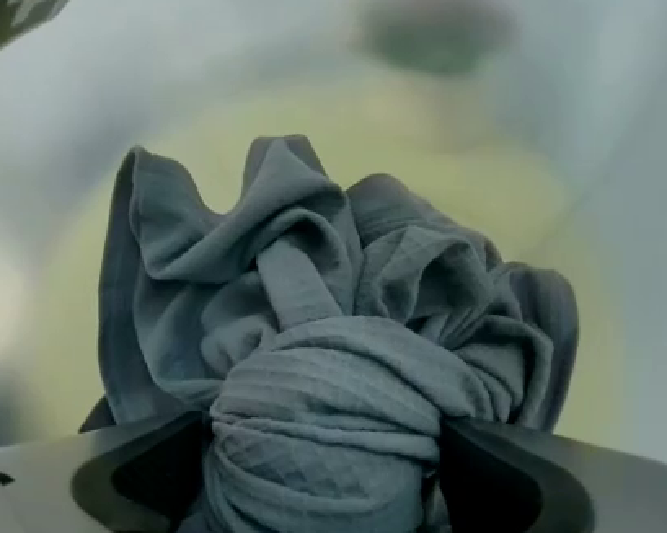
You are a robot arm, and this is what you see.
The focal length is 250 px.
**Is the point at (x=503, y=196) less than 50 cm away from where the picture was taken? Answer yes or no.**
Yes.

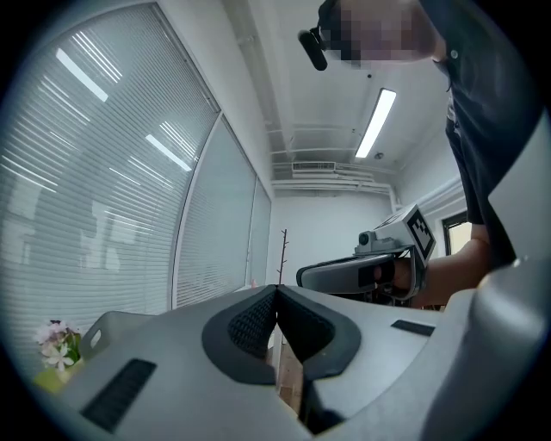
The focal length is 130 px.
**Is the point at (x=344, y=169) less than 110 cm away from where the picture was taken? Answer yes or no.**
No.

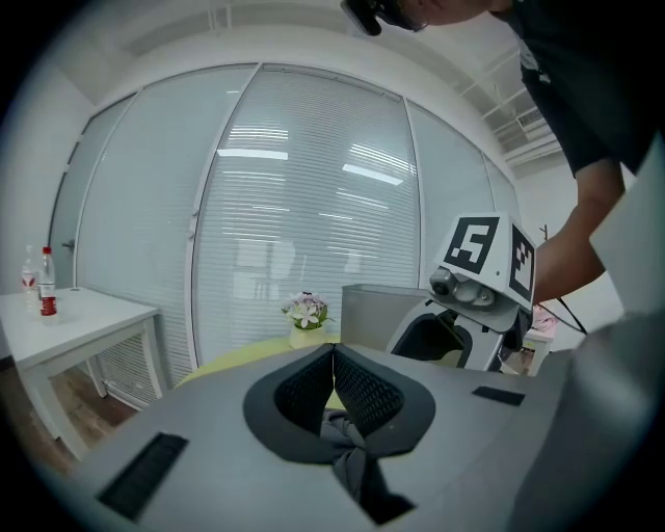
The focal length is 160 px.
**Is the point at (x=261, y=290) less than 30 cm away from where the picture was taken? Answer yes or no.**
No.

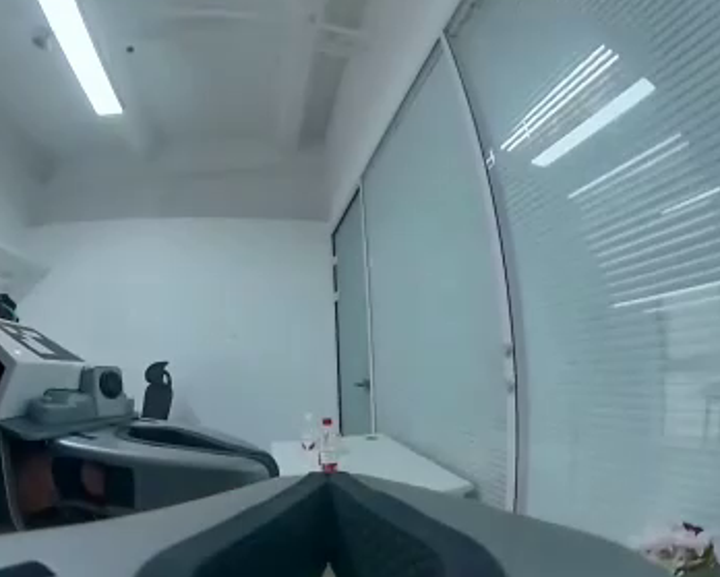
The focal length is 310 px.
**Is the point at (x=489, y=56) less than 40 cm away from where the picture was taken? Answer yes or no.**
No.

